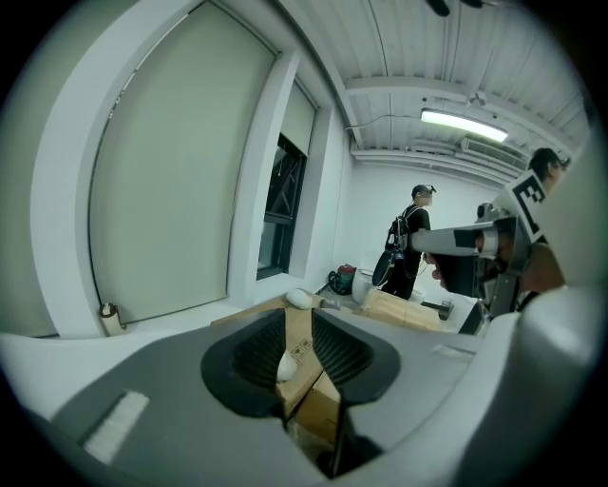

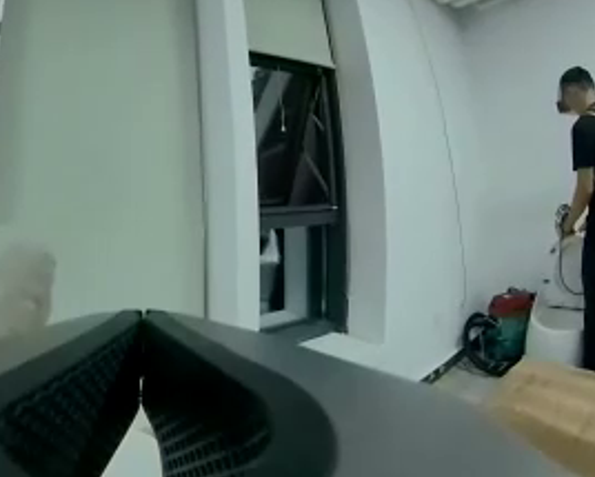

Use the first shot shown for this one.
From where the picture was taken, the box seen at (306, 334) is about 0.643m away.
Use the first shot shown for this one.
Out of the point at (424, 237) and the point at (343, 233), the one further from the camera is the point at (343, 233).
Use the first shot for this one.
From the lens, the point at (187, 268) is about 0.710m away.
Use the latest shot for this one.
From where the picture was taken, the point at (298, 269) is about 2.214m away.
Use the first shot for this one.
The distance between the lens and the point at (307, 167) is 1.610m.
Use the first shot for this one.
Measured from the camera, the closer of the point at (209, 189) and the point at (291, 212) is the point at (209, 189).
